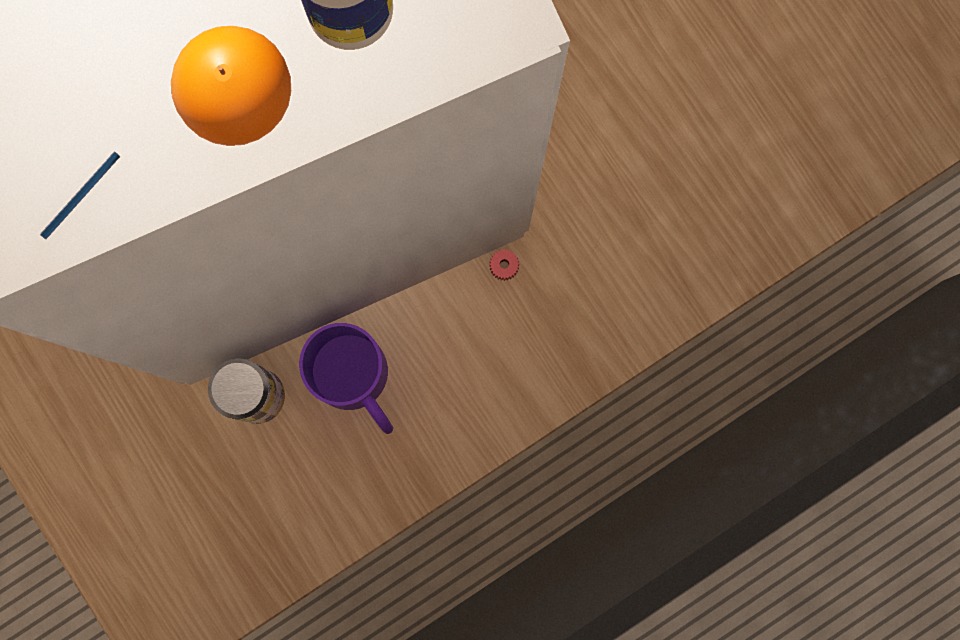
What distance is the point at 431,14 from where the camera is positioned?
0.903m

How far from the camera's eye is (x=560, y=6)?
63.65 inches

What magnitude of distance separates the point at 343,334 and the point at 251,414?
15.6 cm

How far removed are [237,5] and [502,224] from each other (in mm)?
574

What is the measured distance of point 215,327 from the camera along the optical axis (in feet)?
4.291

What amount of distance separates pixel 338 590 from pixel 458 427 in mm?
826

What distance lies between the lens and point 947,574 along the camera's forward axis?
7.677 feet

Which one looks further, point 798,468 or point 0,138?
point 798,468

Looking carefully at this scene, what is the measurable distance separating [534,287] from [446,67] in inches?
27.62

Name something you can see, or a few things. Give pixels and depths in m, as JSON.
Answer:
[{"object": "mug", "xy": [345, 370], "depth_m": 1.579}]

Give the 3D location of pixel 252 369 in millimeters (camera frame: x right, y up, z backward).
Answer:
(-198, -43, -1448)

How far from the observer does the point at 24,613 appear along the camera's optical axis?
2331mm

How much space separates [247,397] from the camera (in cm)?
144.6

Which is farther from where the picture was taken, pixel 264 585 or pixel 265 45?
pixel 264 585

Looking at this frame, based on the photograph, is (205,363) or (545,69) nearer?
(545,69)

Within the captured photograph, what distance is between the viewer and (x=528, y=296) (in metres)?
1.590

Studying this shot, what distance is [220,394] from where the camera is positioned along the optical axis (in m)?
1.446

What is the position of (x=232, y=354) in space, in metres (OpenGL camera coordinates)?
(-0.223, -0.031, -1.503)
